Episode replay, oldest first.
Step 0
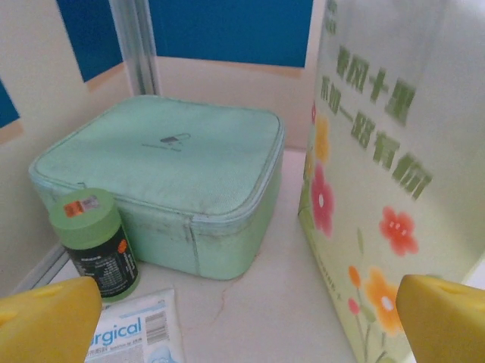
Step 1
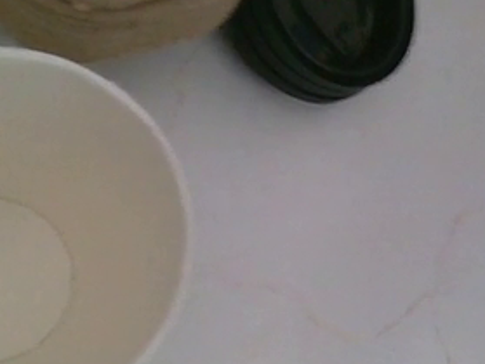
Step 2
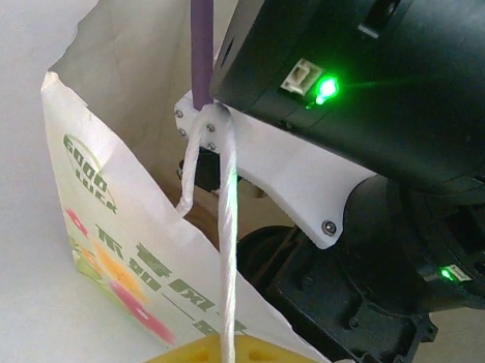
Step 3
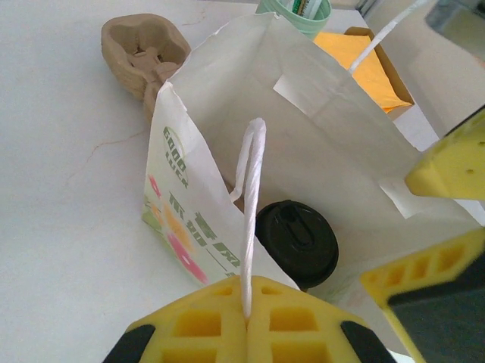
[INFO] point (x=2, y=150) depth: 35.5 cm
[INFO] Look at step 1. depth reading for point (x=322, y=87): 31.4 cm
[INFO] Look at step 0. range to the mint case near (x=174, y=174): 29.6 cm
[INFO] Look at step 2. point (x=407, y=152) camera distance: 8.9 cm
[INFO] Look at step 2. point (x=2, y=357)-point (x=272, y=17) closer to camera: Point (x=272, y=17)
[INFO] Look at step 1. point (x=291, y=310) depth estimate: 31.8 cm
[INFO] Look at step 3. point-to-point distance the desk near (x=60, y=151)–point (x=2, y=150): 6.1 cm
